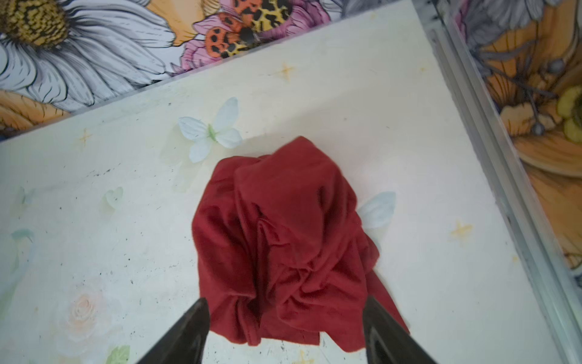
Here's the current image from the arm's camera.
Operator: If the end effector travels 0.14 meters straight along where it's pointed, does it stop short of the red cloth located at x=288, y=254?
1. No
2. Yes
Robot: 1.
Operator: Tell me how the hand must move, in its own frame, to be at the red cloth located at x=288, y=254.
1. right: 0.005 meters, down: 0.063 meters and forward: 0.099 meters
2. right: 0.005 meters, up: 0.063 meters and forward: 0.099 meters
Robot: 1.
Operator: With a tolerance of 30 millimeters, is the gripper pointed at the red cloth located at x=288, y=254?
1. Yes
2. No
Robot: 2.
